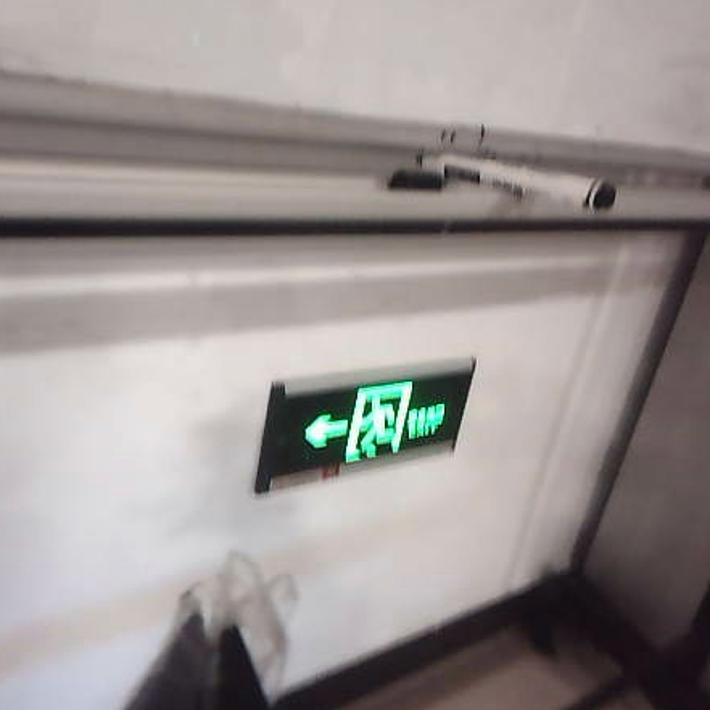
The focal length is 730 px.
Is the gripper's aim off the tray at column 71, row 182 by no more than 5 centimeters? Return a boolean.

False

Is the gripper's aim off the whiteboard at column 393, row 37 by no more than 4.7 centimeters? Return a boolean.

False

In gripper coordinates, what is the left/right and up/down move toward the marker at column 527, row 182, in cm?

Right 15.2 centimeters / down 4.6 centimeters.

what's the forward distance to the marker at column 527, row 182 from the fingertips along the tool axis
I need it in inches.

Approximately 14.2 inches.

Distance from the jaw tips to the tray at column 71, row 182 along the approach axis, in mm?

Approximately 267 millimeters.

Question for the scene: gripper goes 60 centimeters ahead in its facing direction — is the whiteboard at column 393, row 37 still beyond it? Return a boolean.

False

